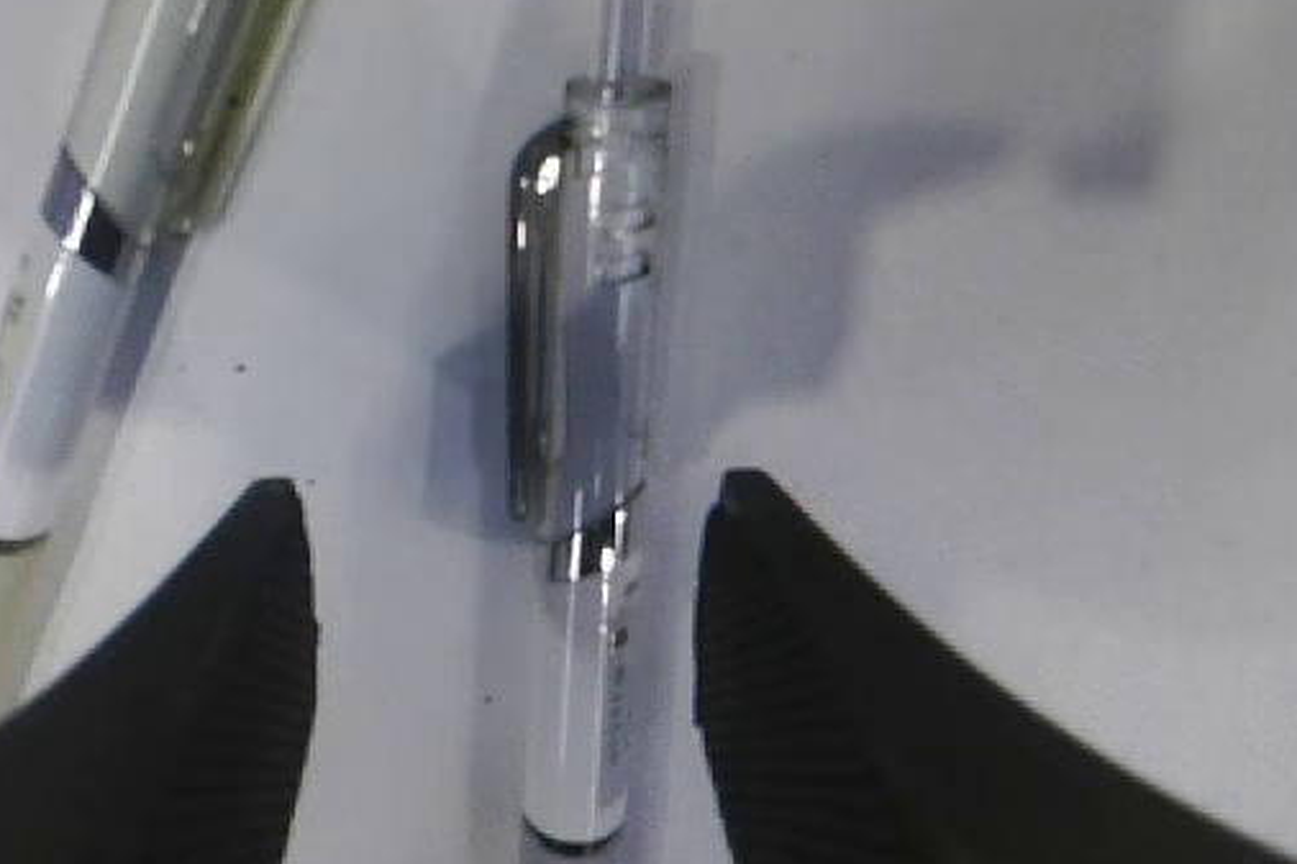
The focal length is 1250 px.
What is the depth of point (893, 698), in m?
0.08
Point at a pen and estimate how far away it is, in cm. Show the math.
Position in the image: (588, 178)
Edges: (510, 406), (646, 414)
Size in the image = √((646 − 510)² + (414 − 406)²) = 136 px
True size ≈ 1.4 cm
Distance = focal length × true size / size in the image = 1250 × 1.4 / 136 = 12.9 cm
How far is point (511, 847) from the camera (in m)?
0.15
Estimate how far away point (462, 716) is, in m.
0.15
